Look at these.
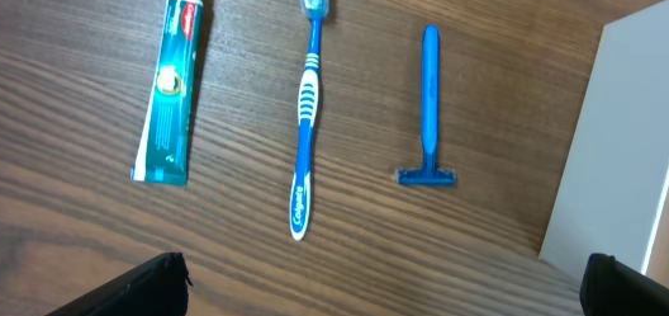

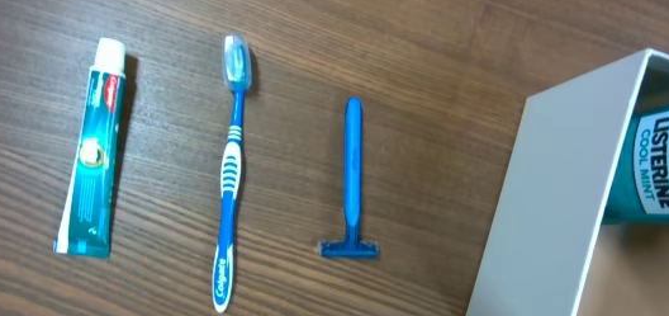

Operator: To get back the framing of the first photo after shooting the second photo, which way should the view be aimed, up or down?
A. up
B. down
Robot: B
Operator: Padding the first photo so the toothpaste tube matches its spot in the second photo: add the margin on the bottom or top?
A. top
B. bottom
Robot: A
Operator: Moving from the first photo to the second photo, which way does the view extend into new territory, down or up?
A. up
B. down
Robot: A
